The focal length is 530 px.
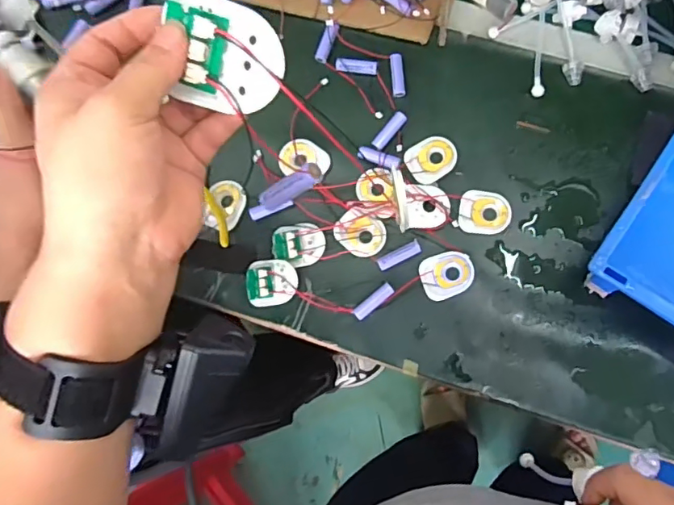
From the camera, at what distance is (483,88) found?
617 mm

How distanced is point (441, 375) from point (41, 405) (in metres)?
0.406

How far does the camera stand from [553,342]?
0.542 metres

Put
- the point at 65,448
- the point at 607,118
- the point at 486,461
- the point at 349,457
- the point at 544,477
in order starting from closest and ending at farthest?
the point at 65,448
the point at 544,477
the point at 607,118
the point at 486,461
the point at 349,457

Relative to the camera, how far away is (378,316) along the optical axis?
23.37 inches

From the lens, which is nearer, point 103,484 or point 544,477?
point 103,484

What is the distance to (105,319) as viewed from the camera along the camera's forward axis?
24.4 cm

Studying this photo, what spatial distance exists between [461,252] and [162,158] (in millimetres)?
400

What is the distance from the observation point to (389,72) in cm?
64.0

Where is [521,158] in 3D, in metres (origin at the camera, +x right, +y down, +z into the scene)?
(0.220, -0.111, 0.592)

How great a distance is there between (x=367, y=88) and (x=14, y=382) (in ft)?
1.652

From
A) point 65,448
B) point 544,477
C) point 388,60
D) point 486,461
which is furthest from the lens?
point 486,461

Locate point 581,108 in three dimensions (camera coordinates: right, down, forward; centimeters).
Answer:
(30.1, -17.7, 60.1)

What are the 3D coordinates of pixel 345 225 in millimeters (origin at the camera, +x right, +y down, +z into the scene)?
(16, -32, 618)

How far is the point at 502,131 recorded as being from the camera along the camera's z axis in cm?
60.3

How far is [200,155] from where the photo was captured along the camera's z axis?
286mm

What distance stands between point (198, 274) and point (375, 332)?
0.215 metres

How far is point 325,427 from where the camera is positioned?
1390 mm

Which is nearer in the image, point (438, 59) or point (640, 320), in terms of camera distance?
point (640, 320)

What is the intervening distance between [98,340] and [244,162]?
447 millimetres

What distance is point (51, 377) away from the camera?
0.790ft

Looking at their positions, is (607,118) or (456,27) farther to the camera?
(456,27)
